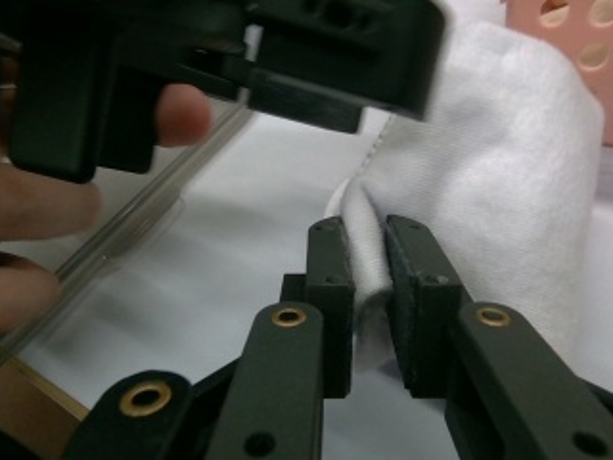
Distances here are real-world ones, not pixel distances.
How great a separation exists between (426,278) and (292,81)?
0.144 ft

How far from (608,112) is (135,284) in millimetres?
192

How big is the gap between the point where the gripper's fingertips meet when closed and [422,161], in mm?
30

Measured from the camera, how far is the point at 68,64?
0.078 metres

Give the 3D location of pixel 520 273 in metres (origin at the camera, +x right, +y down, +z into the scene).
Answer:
(0.045, 0.009, 0.084)

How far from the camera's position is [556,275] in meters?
0.084

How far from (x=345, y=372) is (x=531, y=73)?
0.080m

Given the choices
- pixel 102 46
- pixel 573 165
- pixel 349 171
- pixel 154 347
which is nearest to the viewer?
pixel 102 46

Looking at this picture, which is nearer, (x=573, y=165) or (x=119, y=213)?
(x=573, y=165)

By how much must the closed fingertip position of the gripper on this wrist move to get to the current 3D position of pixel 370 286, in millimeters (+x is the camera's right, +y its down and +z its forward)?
(-2, 3, -26)

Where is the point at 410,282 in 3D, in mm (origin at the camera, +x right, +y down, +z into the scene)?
(18, 9, 72)

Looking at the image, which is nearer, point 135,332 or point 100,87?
point 100,87

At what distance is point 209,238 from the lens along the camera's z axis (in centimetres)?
17.5

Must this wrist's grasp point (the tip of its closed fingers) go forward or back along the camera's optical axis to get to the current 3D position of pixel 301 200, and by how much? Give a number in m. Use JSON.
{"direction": "forward", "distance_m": 0.067}

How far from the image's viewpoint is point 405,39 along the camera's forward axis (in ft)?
0.256

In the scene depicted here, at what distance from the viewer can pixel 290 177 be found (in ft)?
0.626

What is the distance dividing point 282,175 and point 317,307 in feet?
0.415

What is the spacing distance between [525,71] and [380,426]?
3.83 inches

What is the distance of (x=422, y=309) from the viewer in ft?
0.230

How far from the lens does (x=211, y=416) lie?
62 millimetres

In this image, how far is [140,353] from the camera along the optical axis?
14.4 cm

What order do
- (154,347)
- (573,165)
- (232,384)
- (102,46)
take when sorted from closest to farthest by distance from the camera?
(232,384)
(102,46)
(573,165)
(154,347)

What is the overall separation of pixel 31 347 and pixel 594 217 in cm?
20.7

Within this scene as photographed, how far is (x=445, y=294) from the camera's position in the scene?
2.73 inches

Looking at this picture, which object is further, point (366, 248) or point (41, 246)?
point (41, 246)

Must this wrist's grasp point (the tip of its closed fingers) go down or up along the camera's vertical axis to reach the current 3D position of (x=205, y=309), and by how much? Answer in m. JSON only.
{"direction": "down", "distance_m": 0.020}

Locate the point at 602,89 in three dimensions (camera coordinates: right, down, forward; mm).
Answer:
(107, -51, 142)
